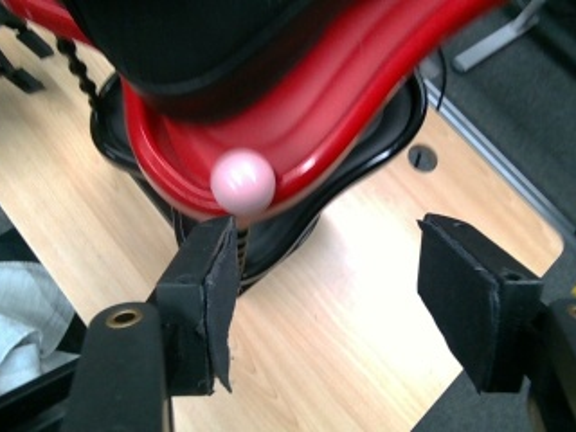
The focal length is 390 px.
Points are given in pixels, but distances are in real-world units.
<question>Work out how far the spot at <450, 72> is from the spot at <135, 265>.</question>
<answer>152.3 centimeters</answer>
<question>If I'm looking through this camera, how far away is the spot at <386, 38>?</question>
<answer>21.3 centimeters</answer>
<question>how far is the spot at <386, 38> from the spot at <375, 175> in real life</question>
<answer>38.1 centimeters</answer>
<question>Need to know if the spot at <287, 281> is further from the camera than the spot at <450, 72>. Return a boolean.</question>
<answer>False</answer>
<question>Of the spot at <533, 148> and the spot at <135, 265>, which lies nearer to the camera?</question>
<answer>The spot at <135, 265></answer>
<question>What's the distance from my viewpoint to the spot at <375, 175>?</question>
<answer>58.5 centimeters</answer>
